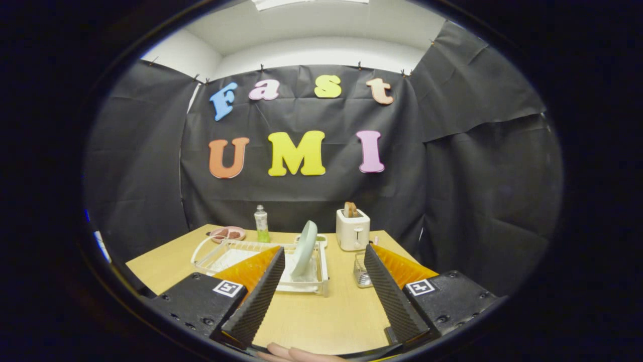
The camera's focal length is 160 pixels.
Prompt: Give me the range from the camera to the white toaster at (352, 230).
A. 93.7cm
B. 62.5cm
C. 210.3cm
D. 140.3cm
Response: B

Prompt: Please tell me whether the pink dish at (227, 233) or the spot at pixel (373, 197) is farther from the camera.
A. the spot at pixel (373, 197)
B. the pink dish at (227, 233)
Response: A

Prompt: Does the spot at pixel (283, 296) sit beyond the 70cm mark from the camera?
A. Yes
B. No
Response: B

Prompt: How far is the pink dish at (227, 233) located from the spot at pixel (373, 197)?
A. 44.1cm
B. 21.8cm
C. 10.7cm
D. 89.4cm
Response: D

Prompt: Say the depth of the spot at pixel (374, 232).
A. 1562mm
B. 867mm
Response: B

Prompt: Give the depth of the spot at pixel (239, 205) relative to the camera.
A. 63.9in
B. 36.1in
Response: B

